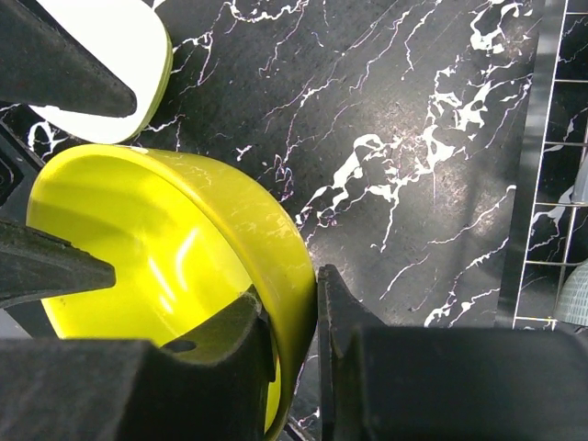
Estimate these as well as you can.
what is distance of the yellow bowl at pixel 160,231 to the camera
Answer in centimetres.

That's 17.1 cm.

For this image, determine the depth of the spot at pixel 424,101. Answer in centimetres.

About 29.0 cm.

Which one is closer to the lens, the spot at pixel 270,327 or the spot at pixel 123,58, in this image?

The spot at pixel 270,327 is the nearer one.

